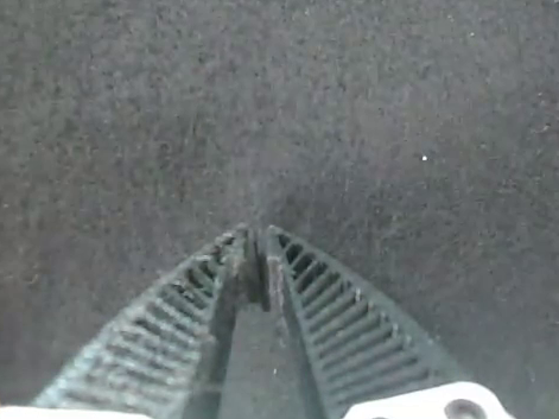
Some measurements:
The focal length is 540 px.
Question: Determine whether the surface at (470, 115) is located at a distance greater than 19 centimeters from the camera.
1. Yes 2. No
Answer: 2

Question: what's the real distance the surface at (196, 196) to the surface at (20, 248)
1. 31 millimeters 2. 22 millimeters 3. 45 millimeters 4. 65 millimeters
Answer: 3

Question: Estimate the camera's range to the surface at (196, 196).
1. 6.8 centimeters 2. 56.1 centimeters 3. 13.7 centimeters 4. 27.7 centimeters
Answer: 3

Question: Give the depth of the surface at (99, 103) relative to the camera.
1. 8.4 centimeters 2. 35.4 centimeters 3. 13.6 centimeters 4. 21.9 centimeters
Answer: 3

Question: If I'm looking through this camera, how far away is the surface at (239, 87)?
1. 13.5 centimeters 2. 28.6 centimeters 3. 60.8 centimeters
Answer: 1

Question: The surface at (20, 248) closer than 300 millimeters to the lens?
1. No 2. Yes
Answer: 2

